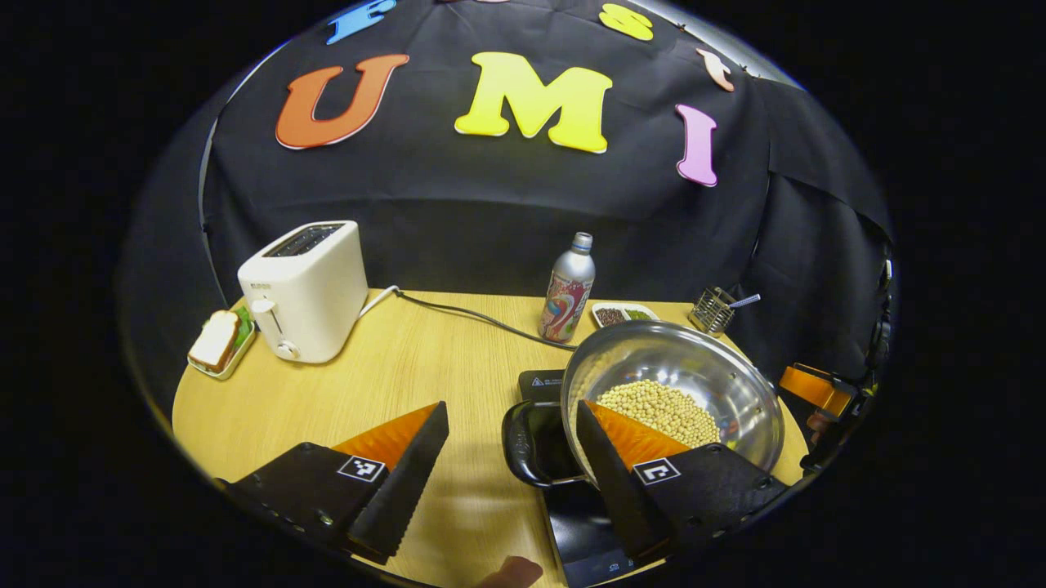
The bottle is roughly 5.2 cm across.
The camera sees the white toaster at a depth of 17.9 cm.
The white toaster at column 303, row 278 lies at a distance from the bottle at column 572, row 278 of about 28.9 cm.
